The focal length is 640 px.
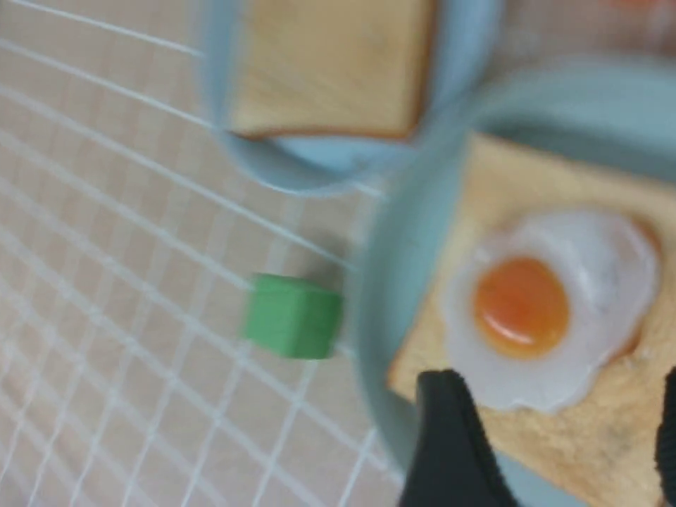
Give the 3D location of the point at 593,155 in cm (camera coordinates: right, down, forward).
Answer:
(9.8, -3.8, 25.3)

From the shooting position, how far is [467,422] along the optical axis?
0.302ft

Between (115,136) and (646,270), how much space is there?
0.361 meters

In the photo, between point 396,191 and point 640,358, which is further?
point 396,191

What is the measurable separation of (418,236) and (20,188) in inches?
15.51

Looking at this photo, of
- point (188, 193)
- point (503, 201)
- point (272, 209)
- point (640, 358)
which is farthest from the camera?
point (188, 193)

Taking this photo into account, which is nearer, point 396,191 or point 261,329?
point 396,191

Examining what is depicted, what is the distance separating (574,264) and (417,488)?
0.595ft

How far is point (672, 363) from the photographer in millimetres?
222

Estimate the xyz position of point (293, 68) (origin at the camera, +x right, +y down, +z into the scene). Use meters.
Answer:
(-0.023, -0.094, 0.326)

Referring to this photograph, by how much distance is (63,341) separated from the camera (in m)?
0.477

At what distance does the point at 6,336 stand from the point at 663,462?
0.539 m

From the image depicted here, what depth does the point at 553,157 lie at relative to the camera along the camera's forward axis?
24.8cm

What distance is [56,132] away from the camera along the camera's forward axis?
1.659 feet

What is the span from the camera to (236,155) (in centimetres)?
35.3

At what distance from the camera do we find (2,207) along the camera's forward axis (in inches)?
21.79

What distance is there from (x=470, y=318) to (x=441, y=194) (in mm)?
60

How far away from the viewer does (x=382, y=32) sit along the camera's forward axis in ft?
0.963

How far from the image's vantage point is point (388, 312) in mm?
303

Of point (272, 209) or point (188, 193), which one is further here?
point (188, 193)

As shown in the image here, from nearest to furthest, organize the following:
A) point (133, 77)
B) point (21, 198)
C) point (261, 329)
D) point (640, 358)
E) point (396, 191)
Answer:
1. point (640, 358)
2. point (396, 191)
3. point (261, 329)
4. point (133, 77)
5. point (21, 198)

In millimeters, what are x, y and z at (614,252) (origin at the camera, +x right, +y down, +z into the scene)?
(98, 0, 233)

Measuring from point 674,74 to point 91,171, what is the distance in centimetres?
38.9
